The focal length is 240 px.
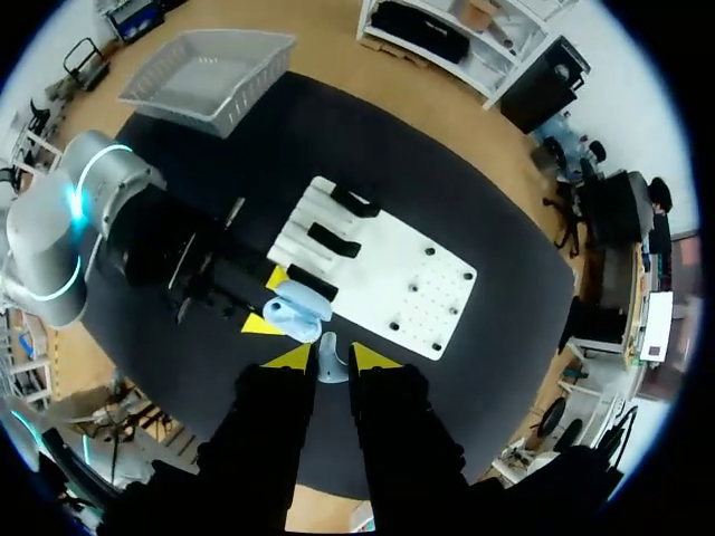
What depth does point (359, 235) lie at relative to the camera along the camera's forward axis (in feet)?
1.07

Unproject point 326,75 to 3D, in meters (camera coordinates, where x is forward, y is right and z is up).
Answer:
(1.180, -0.100, 1.200)

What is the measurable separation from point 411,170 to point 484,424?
51.5 cm

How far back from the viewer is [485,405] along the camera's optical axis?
33.3 centimetres

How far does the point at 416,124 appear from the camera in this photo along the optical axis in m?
1.20

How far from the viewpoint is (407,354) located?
12.74 inches

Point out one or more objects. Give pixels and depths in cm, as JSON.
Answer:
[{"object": "case", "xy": [298, 313], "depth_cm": 18.0}, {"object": "small pale earbud", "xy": [331, 360], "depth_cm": 10.1}]

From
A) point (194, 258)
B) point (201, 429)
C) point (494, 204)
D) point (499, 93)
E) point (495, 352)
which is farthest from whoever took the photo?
point (499, 93)

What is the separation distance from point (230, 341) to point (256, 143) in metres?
0.30

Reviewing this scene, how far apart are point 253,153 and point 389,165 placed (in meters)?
0.22

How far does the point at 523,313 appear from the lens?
35.8 centimetres

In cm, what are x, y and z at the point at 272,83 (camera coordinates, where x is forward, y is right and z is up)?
(33.6, -13.1, 33.3)

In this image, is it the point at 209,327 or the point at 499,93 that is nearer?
the point at 209,327

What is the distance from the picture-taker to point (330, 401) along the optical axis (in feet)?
1.00

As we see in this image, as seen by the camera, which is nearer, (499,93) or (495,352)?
(495,352)

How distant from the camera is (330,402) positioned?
30.6 centimetres

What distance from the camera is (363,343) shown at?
32.0 centimetres

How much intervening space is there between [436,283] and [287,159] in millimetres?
292
